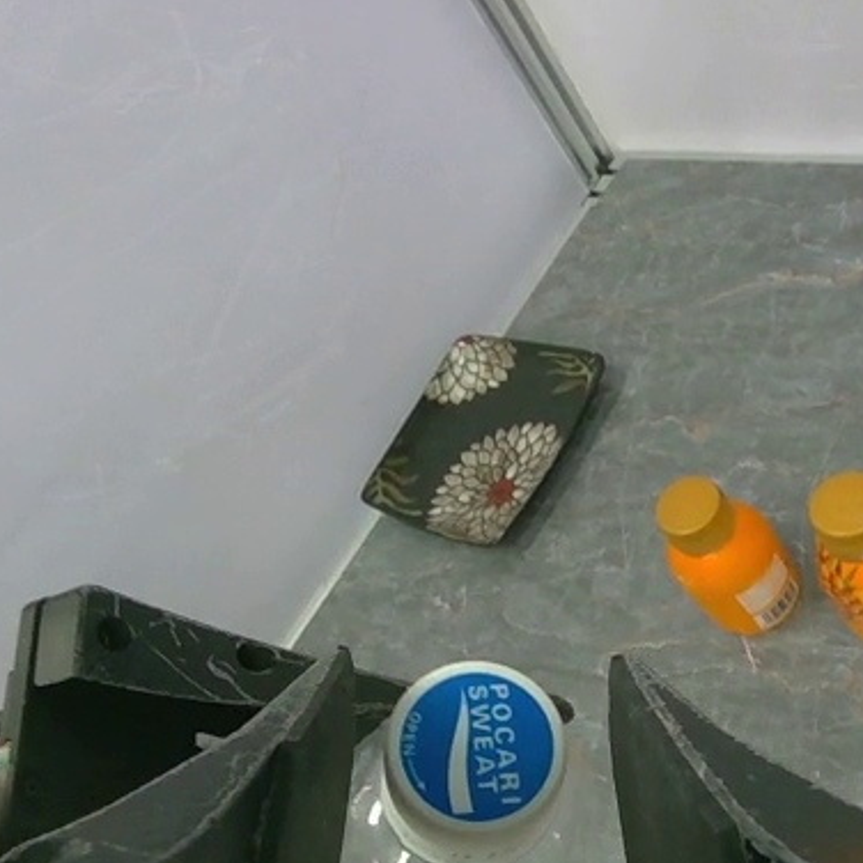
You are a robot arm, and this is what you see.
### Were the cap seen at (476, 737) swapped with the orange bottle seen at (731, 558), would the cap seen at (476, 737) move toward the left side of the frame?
No.

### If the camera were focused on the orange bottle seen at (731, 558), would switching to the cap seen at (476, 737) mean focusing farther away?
No.

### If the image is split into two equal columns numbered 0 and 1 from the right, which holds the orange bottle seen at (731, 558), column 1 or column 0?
Column 0.

